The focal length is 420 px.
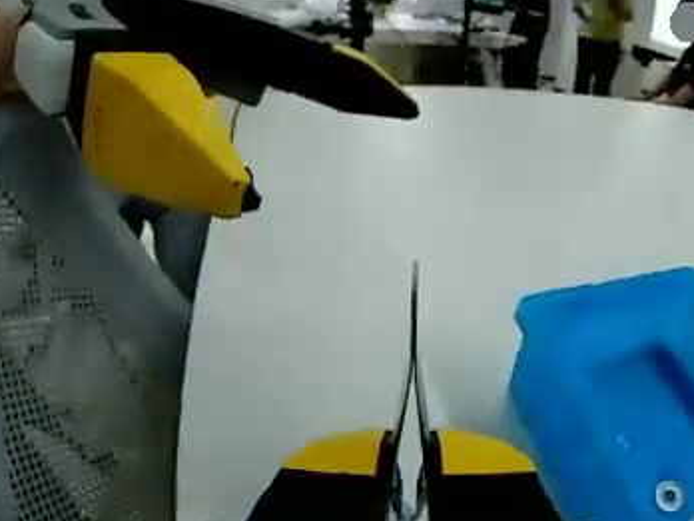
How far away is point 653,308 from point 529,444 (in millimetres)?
97

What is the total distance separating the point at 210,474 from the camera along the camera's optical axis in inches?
6.13

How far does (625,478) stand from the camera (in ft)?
0.311

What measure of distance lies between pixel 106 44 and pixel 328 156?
343 millimetres

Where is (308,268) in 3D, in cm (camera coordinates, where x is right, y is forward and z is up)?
(-2.5, 27.1, -0.5)

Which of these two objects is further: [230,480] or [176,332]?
[176,332]

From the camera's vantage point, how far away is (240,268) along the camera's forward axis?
0.272m

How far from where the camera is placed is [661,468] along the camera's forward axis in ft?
0.436

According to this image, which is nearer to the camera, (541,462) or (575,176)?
(541,462)

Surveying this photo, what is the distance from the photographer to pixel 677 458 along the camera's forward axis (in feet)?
0.440

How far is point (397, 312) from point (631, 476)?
0.516ft

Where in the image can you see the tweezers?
(415, 352)

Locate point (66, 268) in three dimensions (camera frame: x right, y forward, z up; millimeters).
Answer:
(-135, 169, -7)

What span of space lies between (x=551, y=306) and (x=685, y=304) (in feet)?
0.301

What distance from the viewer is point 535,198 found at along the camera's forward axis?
0.346 m

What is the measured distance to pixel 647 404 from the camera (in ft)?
0.533

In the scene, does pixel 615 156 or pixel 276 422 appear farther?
pixel 615 156

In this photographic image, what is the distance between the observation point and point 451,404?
18.4 centimetres
